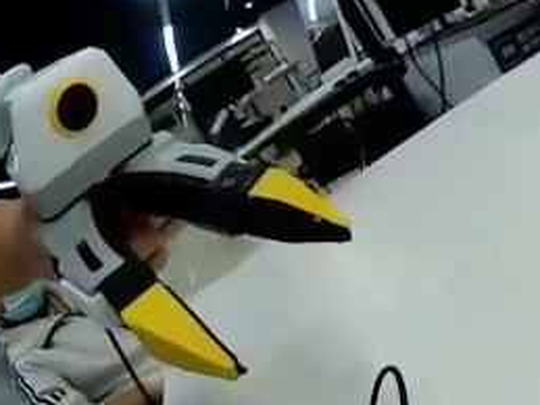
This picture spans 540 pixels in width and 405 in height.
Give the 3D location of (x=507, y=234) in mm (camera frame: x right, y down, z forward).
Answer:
(141, 19, 236)

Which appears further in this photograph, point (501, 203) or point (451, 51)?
point (451, 51)

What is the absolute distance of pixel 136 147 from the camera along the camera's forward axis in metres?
0.23

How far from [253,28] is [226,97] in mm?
1739

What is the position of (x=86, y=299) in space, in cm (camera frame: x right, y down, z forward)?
(-8.0, 3.9, 17.4)

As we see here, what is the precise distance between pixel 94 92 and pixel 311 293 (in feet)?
0.72

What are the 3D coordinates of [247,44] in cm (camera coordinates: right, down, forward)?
(-33.5, -180.9, 493.1)

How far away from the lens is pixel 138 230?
9.96 inches

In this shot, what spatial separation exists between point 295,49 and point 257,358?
492.4 centimetres

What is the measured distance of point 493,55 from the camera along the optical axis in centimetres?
180.2

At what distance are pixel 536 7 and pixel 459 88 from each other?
0.59m

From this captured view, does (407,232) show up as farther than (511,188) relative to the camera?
Yes

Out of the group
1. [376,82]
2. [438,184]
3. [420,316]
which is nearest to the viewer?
[420,316]

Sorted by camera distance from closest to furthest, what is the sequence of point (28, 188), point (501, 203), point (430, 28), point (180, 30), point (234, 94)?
1. point (28, 188)
2. point (501, 203)
3. point (430, 28)
4. point (234, 94)
5. point (180, 30)

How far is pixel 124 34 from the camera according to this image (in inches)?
166.92

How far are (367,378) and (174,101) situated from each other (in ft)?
17.03

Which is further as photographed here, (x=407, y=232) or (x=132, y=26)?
(x=132, y=26)

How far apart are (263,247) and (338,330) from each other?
0.928ft

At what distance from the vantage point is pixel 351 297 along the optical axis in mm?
295

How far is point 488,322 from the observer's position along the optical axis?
0.18m

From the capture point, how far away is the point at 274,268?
1.468 ft

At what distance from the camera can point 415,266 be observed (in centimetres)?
27.5

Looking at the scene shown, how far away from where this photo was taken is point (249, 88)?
11.913 ft
